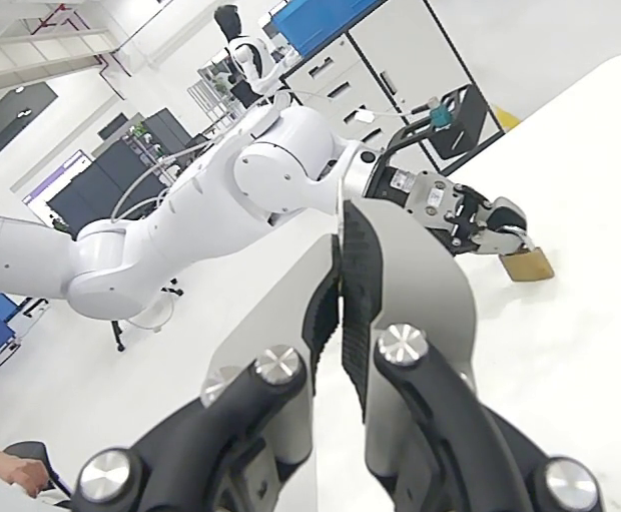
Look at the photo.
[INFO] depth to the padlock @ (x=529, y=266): 46.3 cm
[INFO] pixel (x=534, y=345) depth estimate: 41.5 cm
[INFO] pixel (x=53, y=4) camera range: 592.7 cm
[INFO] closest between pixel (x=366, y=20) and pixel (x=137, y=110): pixel (x=366, y=20)
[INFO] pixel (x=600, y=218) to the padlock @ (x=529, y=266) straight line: 8.9 cm
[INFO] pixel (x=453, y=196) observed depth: 46.9 cm
